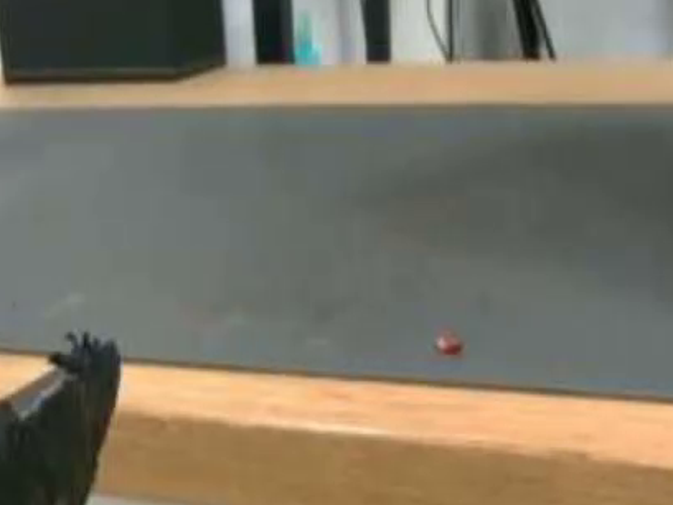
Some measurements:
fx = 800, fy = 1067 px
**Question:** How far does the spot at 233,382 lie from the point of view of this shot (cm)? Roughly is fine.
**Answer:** 25 centimeters

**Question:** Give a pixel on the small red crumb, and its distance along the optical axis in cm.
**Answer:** 446,342, 25 centimeters

